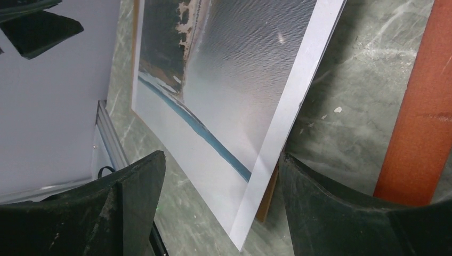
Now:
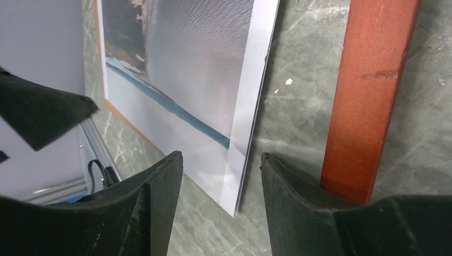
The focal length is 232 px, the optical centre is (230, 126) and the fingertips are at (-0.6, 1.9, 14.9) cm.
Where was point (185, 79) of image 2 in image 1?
[219, 106]
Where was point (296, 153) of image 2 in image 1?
[339, 176]
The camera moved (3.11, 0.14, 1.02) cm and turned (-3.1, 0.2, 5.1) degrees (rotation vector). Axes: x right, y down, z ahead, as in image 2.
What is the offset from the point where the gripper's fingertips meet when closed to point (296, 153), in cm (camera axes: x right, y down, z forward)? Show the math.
In image 1: (339, 176)
Lens distortion: small
Without the rotation = (339, 176) rotated by (3.1, -0.2, -5.1) degrees = (340, 153)
Disparity in x = 340 - 296 = 44 px
Pixels from centre = 340 - 230 = 110 px
Depth = (focal length * move right - pixels from centre * move ahead) / disparity = (232 * 3.11 - 110 * 1.02) / 44 = (721.52 - 112.2) / 44 = 609.32 / 44 = 13.8 cm
Right of the camera = (x - centre x) * depth / focal length = (296 - 230) * 13.8 / 232 = 3.9 cm
Down from the camera = (y - centre y) * depth / focal length = (153 - 126) * 13.8 / 232 = 1.6 cm
From the fingertips = (right, down, depth) - fingertips = (3.9, 1.6, 13.8) - (-0.6, 1.9, 14.9) = (4.5, -0.3, -1.1) cm
Between the fingers? maybe
